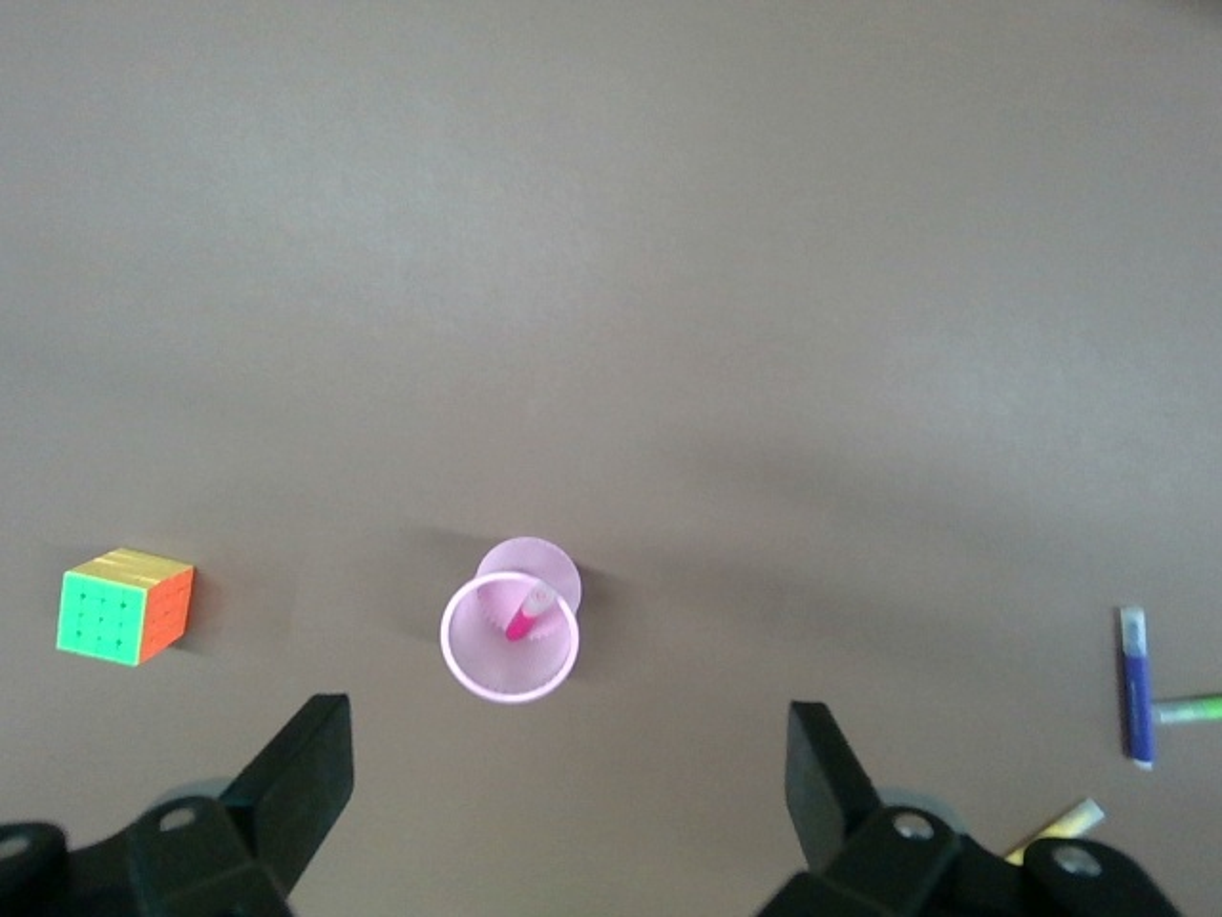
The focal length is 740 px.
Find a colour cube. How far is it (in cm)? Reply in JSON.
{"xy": [125, 600], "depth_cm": 52.0}
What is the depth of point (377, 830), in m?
0.610
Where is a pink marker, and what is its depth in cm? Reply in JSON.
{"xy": [527, 612], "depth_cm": 56.5}
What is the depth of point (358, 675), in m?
0.587
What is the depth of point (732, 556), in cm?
56.7
